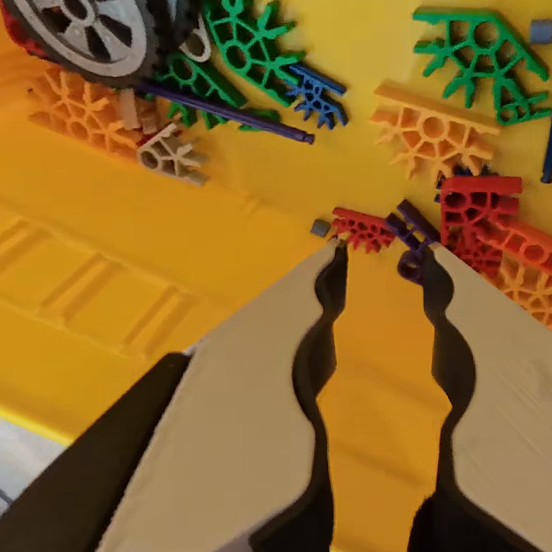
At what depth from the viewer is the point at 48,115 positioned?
0.213m

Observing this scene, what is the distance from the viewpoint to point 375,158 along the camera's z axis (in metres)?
0.173

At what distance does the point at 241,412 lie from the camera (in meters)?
0.086

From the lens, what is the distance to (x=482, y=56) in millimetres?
140

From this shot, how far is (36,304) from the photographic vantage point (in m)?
0.167

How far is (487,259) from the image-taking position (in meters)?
0.176

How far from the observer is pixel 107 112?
20.1cm

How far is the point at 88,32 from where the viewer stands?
0.573 feet
